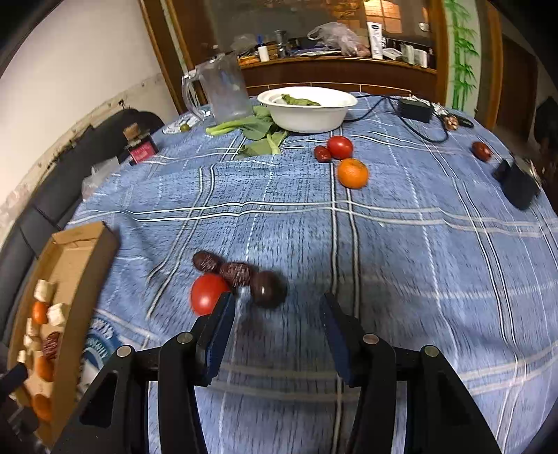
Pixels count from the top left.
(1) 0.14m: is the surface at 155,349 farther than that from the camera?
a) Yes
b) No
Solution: b) No
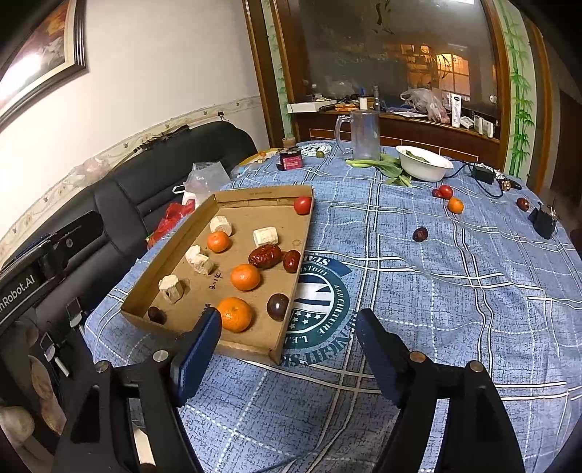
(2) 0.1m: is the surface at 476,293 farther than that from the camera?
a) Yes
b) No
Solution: a) Yes
